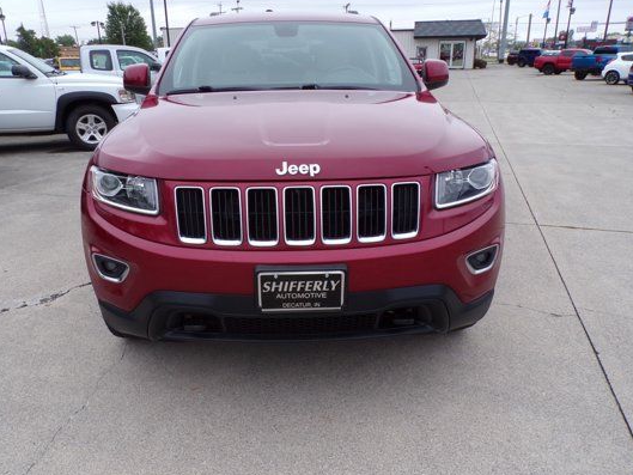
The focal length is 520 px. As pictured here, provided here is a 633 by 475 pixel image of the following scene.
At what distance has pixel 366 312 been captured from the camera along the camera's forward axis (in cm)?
204

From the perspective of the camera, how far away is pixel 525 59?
44.3 meters

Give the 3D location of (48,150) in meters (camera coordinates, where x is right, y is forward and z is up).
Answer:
(-4.59, 8.80, 1.50)

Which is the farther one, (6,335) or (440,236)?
(6,335)

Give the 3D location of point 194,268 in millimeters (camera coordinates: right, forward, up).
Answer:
(-461, 1964, -117)

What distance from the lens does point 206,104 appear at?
2623 millimetres

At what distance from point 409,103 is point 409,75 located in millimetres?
597

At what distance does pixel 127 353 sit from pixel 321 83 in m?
1.86

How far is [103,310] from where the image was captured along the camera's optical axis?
2.26 m

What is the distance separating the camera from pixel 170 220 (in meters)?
2.01

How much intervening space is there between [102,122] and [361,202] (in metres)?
7.77

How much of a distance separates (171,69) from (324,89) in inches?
39.3

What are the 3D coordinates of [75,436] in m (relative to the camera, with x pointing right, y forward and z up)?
(-1.00, 2.16, -0.83)

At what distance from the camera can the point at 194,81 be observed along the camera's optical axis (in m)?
3.11

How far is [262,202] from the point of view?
197 centimetres

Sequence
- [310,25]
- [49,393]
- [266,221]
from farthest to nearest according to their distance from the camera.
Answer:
[310,25] > [49,393] > [266,221]

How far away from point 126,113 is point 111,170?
696cm

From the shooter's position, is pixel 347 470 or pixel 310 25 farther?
pixel 310 25

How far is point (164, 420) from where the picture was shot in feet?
7.41

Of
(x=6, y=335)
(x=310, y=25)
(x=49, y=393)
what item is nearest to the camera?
(x=49, y=393)

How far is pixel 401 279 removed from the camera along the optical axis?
2.01 m

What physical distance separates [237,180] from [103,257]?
674 mm

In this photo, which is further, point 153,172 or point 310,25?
point 310,25
